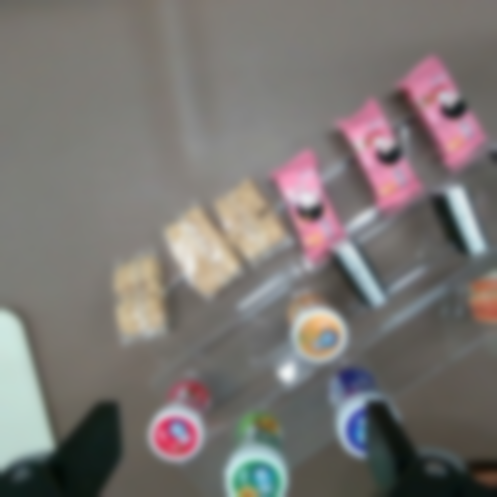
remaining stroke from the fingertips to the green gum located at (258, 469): 196 millimetres
